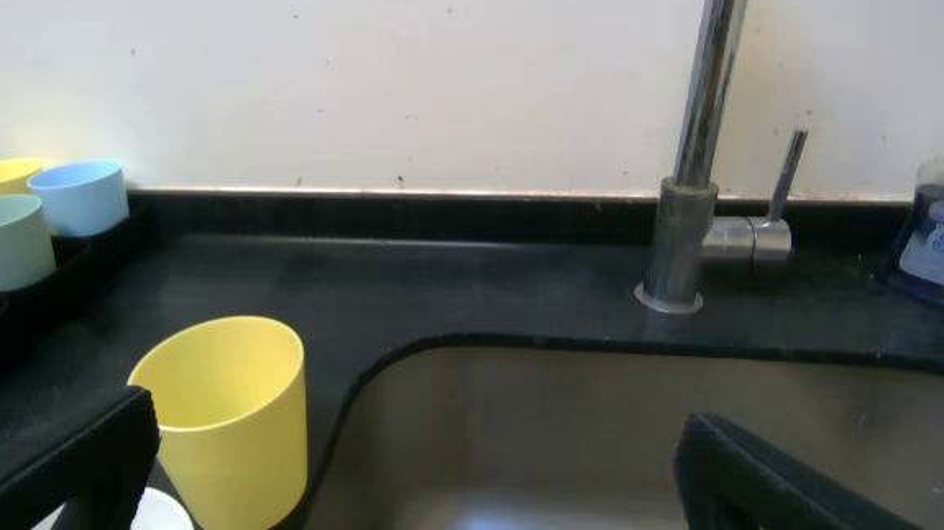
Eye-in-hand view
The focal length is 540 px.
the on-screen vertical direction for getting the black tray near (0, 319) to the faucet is up
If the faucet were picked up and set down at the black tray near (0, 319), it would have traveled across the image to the left.
